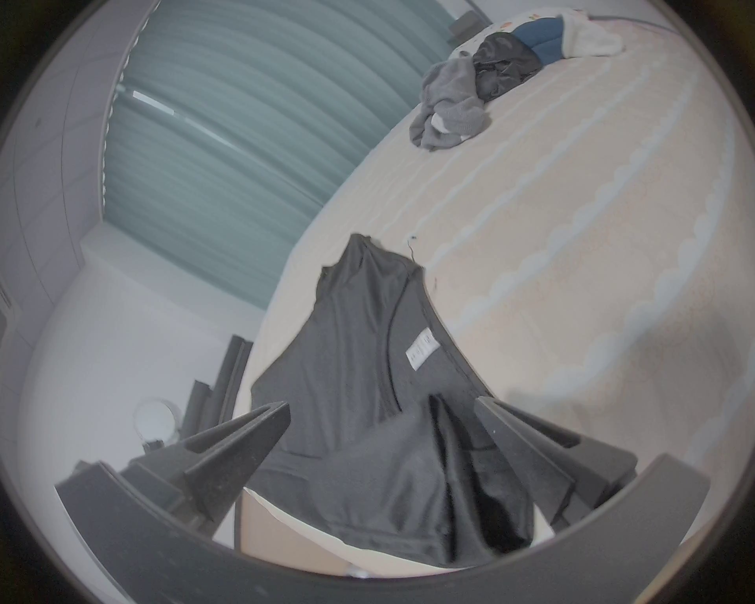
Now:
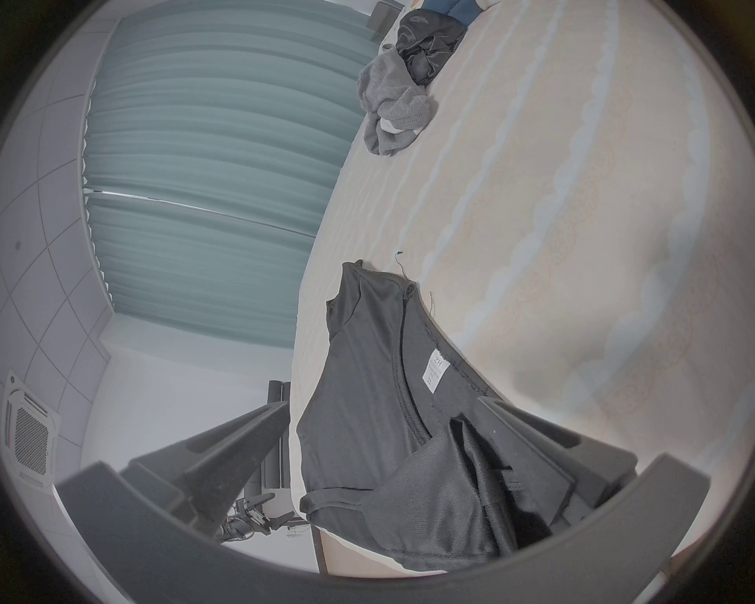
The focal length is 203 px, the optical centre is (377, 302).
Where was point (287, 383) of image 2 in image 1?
[249, 342]
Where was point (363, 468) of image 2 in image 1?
[316, 434]
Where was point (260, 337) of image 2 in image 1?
[237, 289]
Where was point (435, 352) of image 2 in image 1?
[427, 331]
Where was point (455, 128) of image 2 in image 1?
[501, 146]
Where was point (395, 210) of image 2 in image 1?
[419, 200]
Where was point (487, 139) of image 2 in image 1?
[527, 165]
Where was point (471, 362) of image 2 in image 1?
[459, 347]
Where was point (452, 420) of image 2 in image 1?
[431, 398]
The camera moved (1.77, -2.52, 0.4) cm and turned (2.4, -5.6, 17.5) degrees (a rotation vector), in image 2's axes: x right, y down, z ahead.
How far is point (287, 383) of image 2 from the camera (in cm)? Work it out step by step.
Same point in image 1: (249, 342)
Lens distortion: too large to triangulate
Estimated depth ≈ 219.4 cm
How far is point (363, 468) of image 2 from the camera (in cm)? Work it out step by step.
Same point in image 1: (316, 434)
Lens distortion: too large to triangulate
Estimated depth ≈ 21.4 cm
